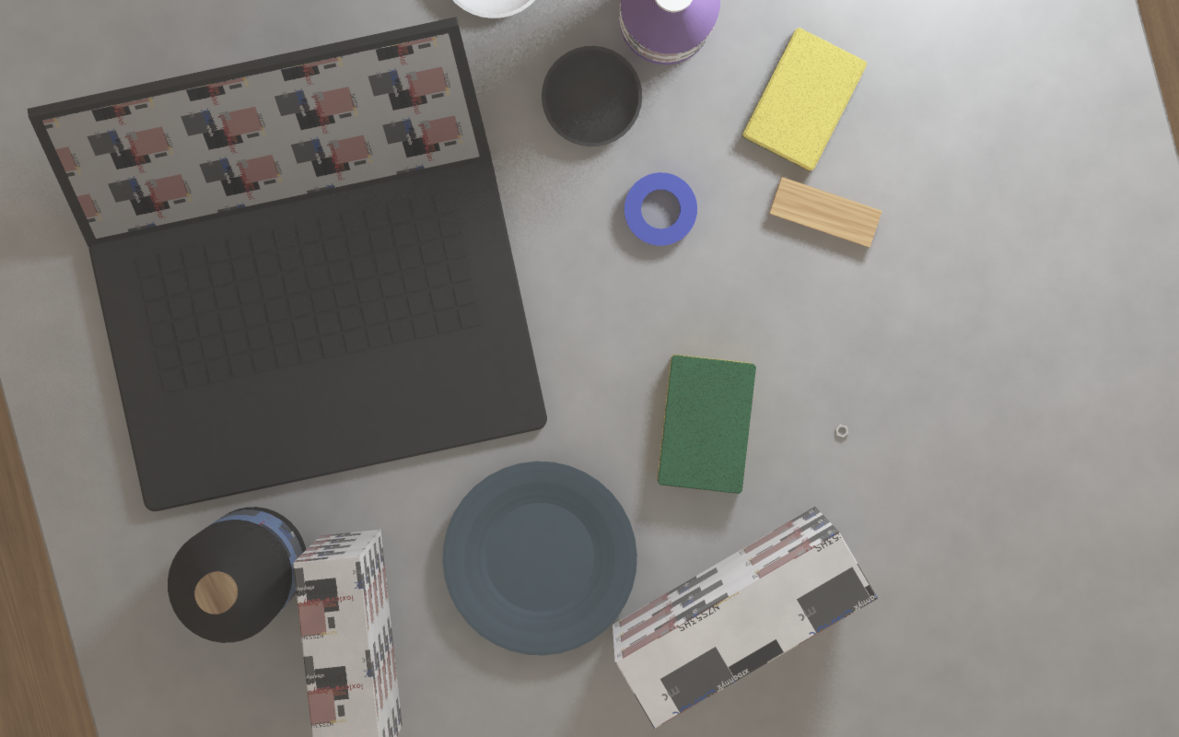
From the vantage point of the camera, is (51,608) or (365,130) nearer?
(365,130)

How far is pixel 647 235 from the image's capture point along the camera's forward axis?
3002mm

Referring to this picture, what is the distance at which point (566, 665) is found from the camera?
3.030m

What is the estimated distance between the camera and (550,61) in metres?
3.017

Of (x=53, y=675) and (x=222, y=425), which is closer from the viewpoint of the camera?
(x=222, y=425)

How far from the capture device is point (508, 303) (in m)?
3.010

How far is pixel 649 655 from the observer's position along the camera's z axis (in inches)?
107.90

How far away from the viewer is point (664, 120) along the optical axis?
3018 millimetres

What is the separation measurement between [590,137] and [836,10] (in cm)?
22.6

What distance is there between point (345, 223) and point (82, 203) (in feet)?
0.703

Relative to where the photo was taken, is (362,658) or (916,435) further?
(916,435)

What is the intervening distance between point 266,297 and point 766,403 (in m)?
0.416

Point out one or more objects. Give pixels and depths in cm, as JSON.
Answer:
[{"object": "plate", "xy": [540, 558], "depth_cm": 302.4}, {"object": "bottle", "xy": [235, 574], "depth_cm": 274.4}]

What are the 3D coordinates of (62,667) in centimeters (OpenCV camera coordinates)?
(-55.9, 31.7, 393.3)

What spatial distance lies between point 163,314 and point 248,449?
0.423 ft

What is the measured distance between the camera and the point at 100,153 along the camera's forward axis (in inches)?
113.77

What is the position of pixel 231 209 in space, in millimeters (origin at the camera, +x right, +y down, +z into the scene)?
(-289, -128, 2999)

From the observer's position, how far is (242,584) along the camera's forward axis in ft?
9.010
